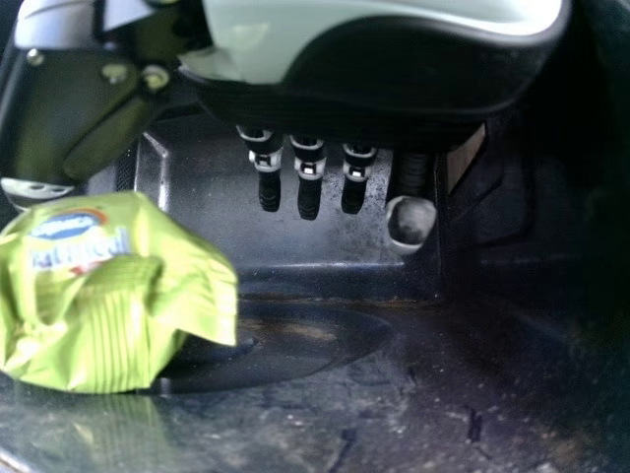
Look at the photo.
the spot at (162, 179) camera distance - 29.5 centimetres.
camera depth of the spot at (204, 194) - 29.6 centimetres.
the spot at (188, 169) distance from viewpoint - 29.7 centimetres.
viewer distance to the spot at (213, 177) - 29.6 centimetres.
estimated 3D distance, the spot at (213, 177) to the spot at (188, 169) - 2.5 centimetres.
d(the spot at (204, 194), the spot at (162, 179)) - 4.1 centimetres.
